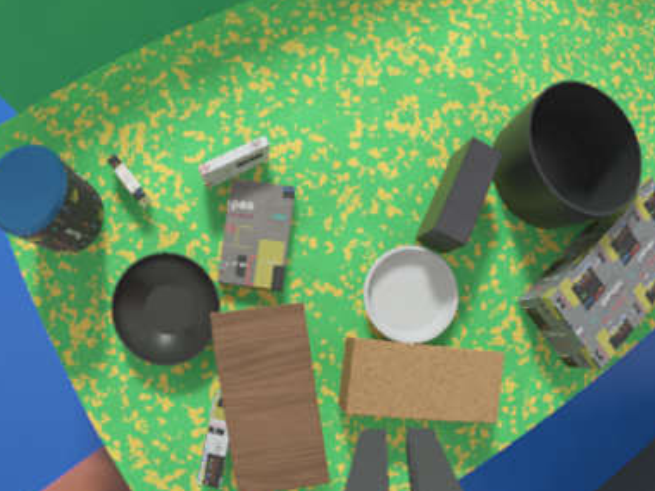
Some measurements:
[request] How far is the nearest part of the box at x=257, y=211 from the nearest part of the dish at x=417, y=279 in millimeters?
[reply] 73
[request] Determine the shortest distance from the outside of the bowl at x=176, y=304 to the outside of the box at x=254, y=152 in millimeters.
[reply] 68
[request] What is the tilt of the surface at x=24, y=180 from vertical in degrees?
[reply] 90
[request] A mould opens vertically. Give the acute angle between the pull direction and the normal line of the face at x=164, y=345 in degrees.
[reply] 35
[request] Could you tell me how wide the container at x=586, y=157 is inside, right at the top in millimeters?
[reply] 131
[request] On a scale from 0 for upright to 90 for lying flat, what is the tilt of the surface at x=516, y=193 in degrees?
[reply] 3
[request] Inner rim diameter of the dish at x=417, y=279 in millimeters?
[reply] 84
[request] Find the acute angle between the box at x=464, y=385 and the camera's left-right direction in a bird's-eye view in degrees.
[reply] 7
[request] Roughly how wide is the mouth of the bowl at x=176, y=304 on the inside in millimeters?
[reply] 96
